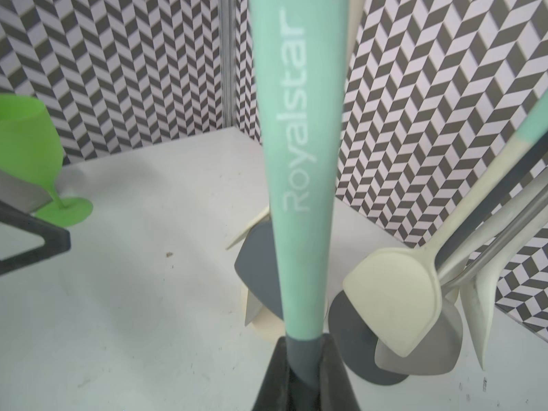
Q1. From where the camera stands, is point (x=460, y=132) or the spatula seen at (x=301, y=178) closer?
A1. The spatula seen at (x=301, y=178).

Q2. Estimate the camera's range to point (x=41, y=380). Use m. No need to be exact.
A2. 0.26 meters.

Q3. in the picture how much farther away point (x=261, y=360) is than point (x=377, y=324)
Use m. No need to be exact.
A3. 0.08 meters.

Q4. Is point (x=88, y=93) less than 0.92 meters out from the lens? Answer yes or no.
A4. Yes.

Q5. What's the range from the camera to point (x=533, y=194)? Use m. No need to be exact.
A5. 0.14 meters.

Q6. Report the depth value at point (x=462, y=46). Use m. No need to be exact.
A6. 0.32 meters.

Q7. Work out how far point (x=41, y=380) is from the spatula seen at (x=301, y=178). Use m. No need to be exact.
A7. 0.38 meters.

